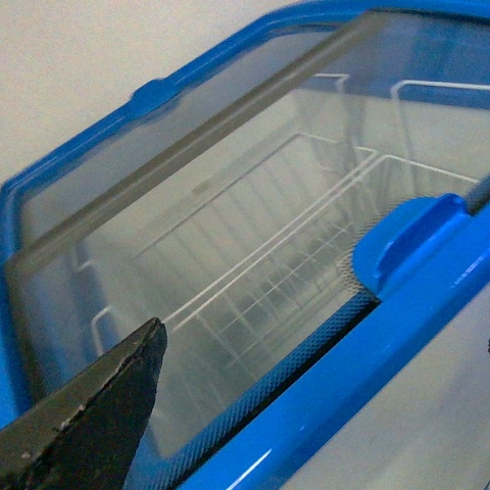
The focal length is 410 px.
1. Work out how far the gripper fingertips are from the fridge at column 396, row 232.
5.9 in.
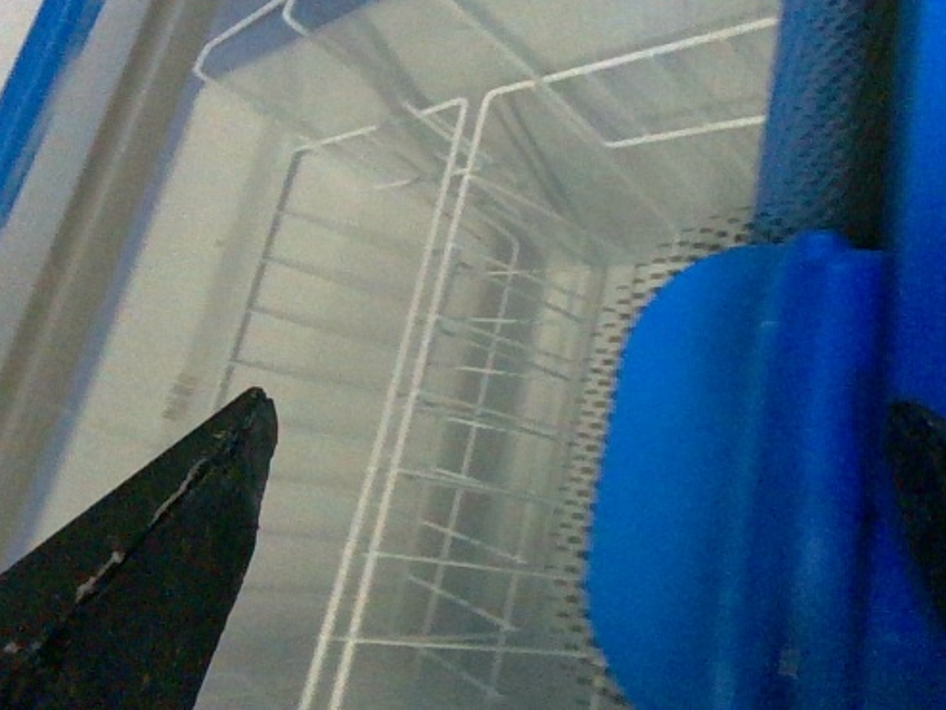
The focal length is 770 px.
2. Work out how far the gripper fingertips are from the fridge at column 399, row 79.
15.4 in.
